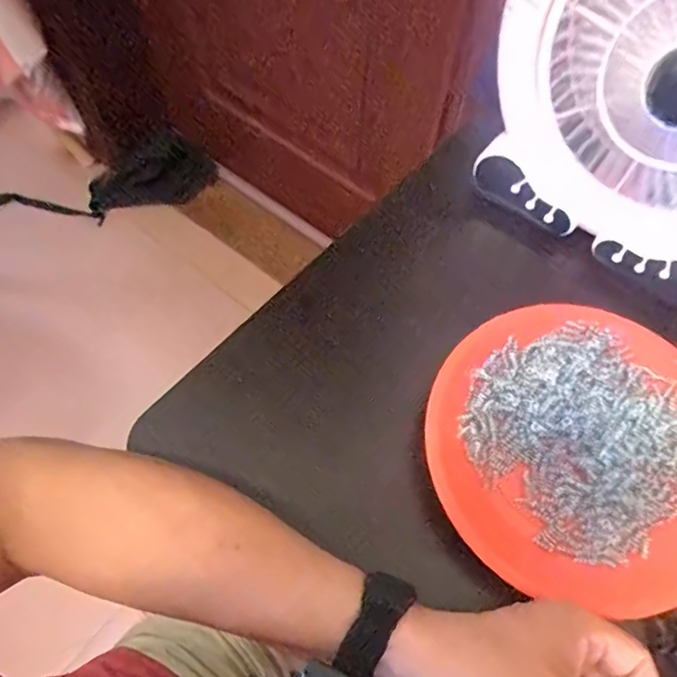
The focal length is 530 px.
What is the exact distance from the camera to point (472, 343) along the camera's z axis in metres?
0.360

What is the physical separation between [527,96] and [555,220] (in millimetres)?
90

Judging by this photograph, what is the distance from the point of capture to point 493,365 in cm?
35.9

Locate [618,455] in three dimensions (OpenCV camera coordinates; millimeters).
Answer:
(180, 75, 335)

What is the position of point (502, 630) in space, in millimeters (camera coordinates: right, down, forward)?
(80, 142, 246)

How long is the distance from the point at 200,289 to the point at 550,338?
1.269 m

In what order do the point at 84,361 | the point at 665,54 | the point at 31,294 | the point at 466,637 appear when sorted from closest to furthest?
the point at 466,637, the point at 665,54, the point at 31,294, the point at 84,361

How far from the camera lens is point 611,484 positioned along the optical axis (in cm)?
32.9

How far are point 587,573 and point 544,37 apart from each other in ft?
1.093

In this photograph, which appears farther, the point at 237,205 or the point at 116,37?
the point at 237,205

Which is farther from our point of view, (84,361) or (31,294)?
(84,361)

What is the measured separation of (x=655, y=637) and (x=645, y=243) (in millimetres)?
264

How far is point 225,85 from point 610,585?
1351 mm

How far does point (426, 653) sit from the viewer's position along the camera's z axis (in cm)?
23.7

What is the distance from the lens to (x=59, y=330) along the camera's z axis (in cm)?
131.4

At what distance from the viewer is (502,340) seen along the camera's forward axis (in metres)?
0.365

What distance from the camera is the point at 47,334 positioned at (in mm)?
1288

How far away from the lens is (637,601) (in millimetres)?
292

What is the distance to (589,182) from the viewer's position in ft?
1.310

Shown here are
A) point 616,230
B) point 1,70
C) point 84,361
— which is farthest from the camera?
point 84,361

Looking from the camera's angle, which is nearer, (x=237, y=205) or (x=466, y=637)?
(x=466, y=637)

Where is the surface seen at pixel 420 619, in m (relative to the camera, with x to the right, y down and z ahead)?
(0.039, 0.134, 0.242)

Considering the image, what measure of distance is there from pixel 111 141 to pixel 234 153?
11.26 inches
